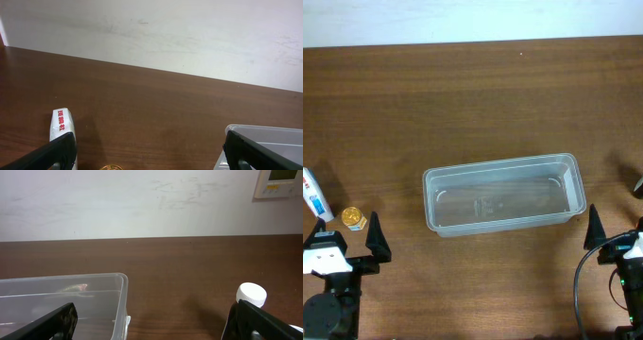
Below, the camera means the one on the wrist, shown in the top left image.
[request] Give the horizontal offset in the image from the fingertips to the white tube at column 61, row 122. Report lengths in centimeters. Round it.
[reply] left 15 cm
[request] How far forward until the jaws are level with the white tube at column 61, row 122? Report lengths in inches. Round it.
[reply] 5 in
